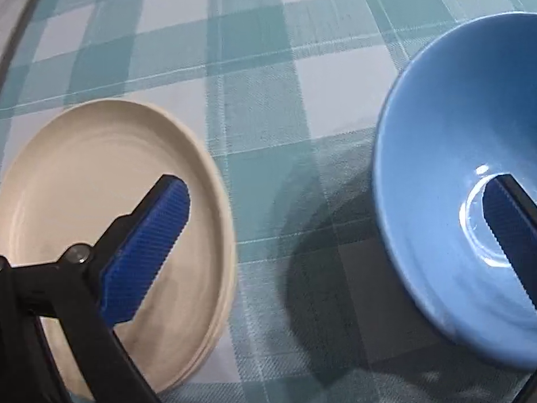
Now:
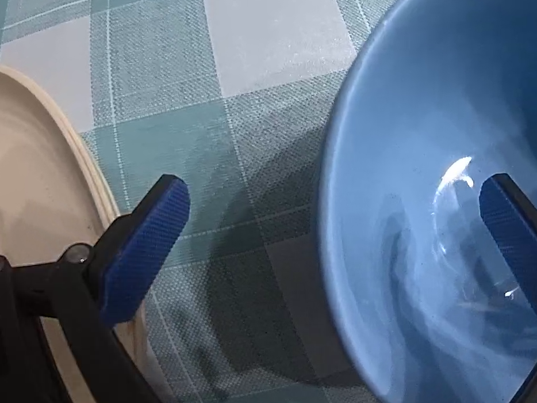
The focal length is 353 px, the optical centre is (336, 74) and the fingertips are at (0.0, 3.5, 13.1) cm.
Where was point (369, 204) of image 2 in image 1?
[416, 209]
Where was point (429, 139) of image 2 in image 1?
[462, 156]
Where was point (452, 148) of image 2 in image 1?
[481, 165]
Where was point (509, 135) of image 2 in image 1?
[528, 158]
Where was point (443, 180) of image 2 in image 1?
[473, 191]
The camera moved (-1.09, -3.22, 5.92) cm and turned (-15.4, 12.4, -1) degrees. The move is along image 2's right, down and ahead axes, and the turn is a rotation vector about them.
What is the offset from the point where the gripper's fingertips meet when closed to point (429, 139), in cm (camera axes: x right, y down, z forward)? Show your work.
In image 1: (462, 156)
Lens distortion: small
Without the rotation = (462, 156) rotated by (15.4, -12.4, 1) degrees = (378, 59)
Disparity in y = 59 - 139 = -80 px
Pixels from centre = 59 - 74 = -15 px
Depth = (focal length * move down - pixels from centre * move ahead) / disparity = (353 * (-3.22) - (-15) * 5.92) / (-80) = (-1136.66 - (-88.8)) / (-80) = -1047.86 / (-80) = 13.1 cm
Right of the camera ≈ 3.6 cm
Down from the camera ≈ 2.5 cm
Offset = (right, down, depth) - fingertips = (3.6, 2.5, 13.1) - (0.0, 3.5, 13.1) = (3.6, -1.0, 0.0) cm
Between the fingers? maybe
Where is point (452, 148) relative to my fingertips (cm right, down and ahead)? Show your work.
In image 1: (481, 165)
Lens distortion: large, but it has little effect on this depth
Without the rotation = (481, 165) rotated by (15.4, -12.4, 1) degrees = (394, 67)
Disparity in y = 67 - 148 = -81 px
Pixels from centre = 67 - 74 = -7 px
Depth = (focal length * move down - pixels from centre * move ahead) / disparity = (353 * (-3.22) - (-7) * 5.92) / (-81) = (-1136.66 - (-41.44)) / (-81) = -1095.22 / (-81) = 13.5 cm
Right of the camera ≈ 4.8 cm
Down from the camera ≈ 3.0 cm
Offset = (right, down, depth) - fingertips = (4.8, 3.0, 13.5) - (0.0, 3.5, 13.1) = (4.8, -0.5, 0.4) cm
Between the fingers? maybe
